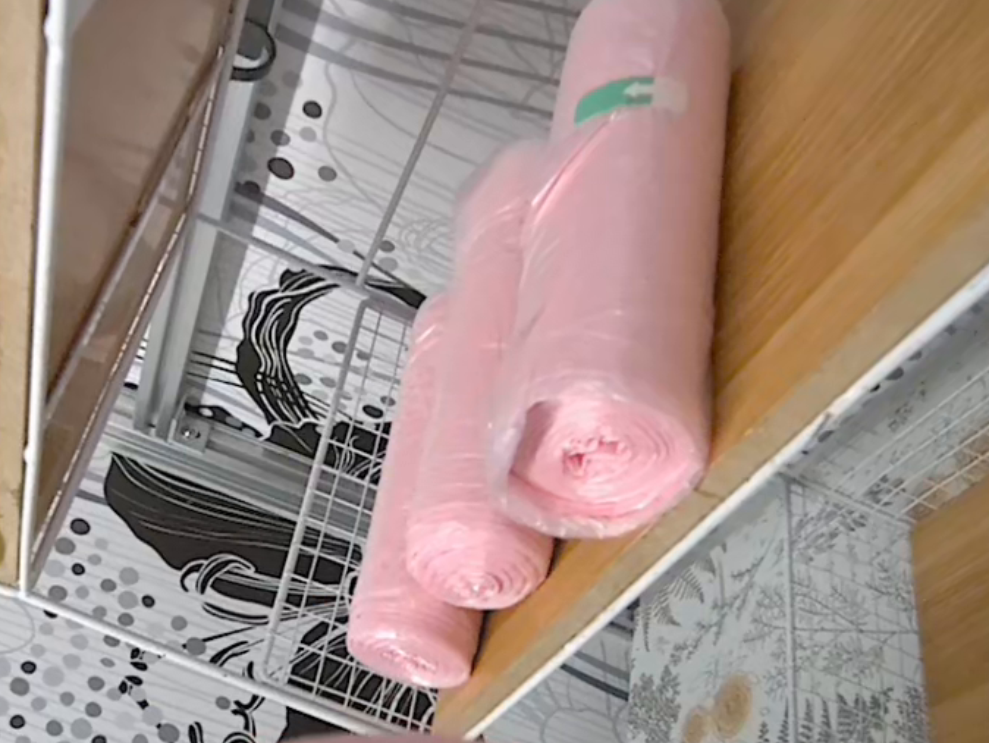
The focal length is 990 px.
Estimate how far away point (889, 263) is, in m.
0.179
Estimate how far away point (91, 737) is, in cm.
68.9
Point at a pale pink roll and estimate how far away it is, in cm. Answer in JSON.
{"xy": [600, 423], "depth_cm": 23.0}
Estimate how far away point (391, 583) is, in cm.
34.2
